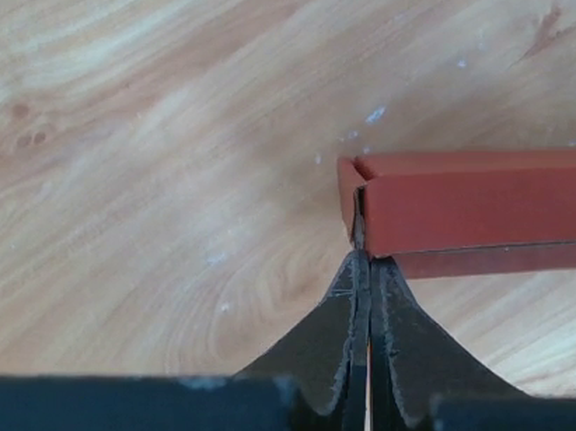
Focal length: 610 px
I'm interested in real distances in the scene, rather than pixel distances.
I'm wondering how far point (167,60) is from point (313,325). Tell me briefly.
distance from point (313,325) to point (167,60) is roughly 15.0 cm
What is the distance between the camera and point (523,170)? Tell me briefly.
The depth at point (523,170) is 14.3 cm.
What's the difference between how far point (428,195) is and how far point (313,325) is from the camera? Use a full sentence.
Point (428,195) sits deeper in the scene than point (313,325), by 4.3 cm.
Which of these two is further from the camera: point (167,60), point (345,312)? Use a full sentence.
Given point (167,60) and point (345,312), the farther one from the lens is point (167,60).
